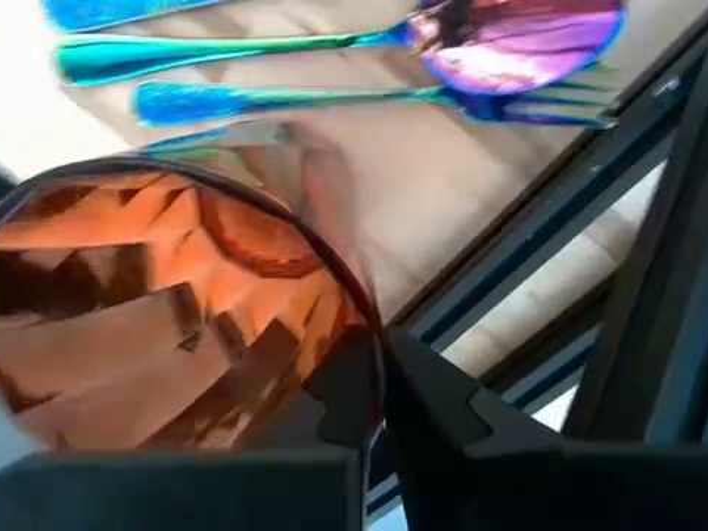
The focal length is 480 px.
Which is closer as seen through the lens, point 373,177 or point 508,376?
point 373,177

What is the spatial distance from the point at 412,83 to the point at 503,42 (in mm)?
34

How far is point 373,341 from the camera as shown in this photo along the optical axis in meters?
0.095

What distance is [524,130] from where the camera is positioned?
7.24 inches

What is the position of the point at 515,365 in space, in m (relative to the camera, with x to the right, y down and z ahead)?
(0.076, 0.047, 0.228)

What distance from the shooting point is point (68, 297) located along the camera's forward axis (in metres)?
0.121

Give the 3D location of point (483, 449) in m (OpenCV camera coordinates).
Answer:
(0.015, 0.021, 0.056)

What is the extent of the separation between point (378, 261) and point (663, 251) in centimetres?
12.4

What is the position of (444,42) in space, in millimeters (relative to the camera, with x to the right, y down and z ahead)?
(32, -78, 168)

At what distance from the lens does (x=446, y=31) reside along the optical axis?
167mm

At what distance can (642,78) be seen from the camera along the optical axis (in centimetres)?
16.8

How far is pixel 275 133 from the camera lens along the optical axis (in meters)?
0.195

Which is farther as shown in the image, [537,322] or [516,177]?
[537,322]

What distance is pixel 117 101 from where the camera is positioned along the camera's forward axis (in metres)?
0.196

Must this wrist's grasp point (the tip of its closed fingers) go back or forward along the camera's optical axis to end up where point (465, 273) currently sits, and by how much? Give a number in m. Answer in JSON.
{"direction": "forward", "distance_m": 0.092}

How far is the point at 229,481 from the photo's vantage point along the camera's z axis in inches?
1.35

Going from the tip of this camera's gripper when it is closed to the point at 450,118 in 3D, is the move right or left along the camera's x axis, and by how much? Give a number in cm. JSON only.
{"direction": "right", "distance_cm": 3.1}

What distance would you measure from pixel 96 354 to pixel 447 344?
14.4 cm

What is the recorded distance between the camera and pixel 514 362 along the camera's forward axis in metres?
0.229

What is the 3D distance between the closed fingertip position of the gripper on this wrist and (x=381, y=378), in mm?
19

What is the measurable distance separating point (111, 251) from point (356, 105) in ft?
0.348

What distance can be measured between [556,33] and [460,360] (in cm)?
14.6

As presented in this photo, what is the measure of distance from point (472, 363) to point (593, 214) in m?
0.094

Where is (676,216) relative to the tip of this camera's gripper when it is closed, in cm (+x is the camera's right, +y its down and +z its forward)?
(6.8, -3.0, 0.2)

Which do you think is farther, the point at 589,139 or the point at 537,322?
the point at 537,322
